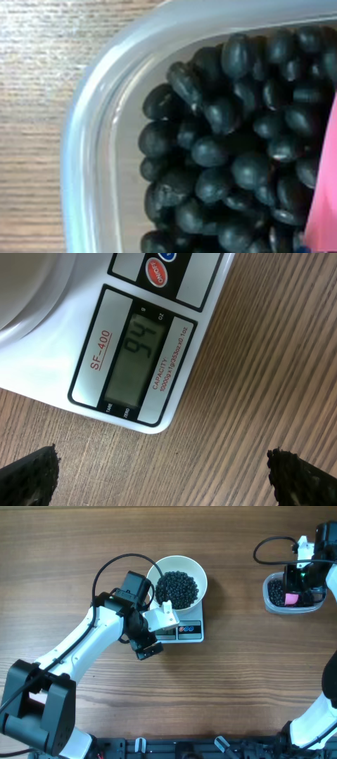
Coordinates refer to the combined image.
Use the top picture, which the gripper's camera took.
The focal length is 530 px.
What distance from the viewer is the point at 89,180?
0.129 metres

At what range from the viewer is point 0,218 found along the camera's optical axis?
0.757 ft

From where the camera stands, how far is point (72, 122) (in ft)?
0.410

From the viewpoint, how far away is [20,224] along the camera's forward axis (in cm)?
22.8

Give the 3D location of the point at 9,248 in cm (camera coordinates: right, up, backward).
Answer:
(-6.0, -4.8, -23.3)

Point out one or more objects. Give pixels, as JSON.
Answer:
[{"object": "clear tub", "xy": [96, 119]}]

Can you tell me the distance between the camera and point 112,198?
134mm

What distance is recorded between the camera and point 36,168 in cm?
22.0

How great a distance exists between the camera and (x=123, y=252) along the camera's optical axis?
13.8cm

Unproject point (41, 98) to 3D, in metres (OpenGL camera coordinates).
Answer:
(-0.045, 0.011, -0.212)

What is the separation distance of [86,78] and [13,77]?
0.330 ft

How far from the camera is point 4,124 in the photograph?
0.220 meters
